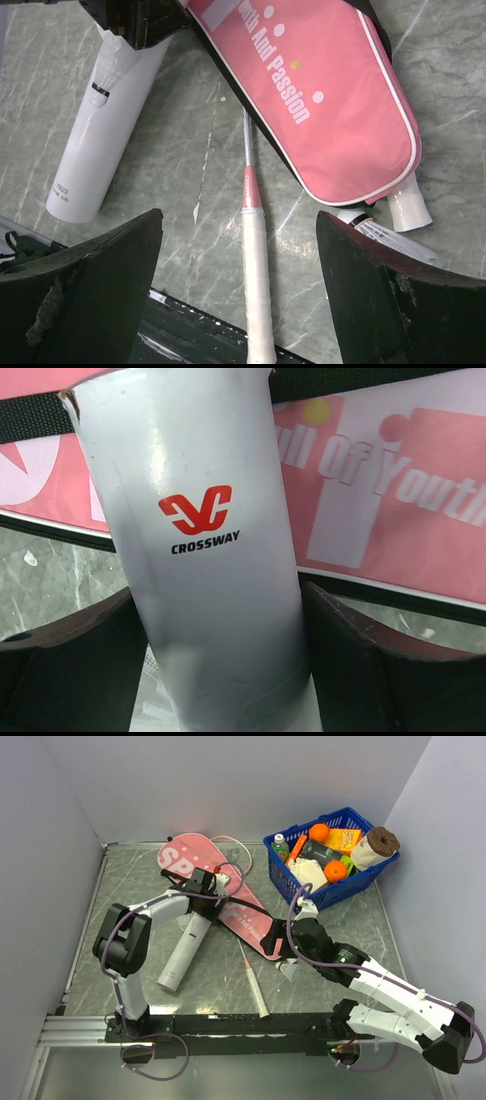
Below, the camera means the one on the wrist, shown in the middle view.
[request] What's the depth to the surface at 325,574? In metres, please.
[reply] 0.153 metres.
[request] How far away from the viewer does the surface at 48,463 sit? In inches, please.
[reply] 5.8 inches.
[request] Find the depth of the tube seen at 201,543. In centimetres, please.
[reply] 8.8 centimetres.
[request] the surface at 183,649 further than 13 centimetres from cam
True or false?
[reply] False.
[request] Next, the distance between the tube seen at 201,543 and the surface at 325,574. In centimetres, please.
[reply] 8.6 centimetres.
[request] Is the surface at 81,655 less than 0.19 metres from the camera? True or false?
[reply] True.
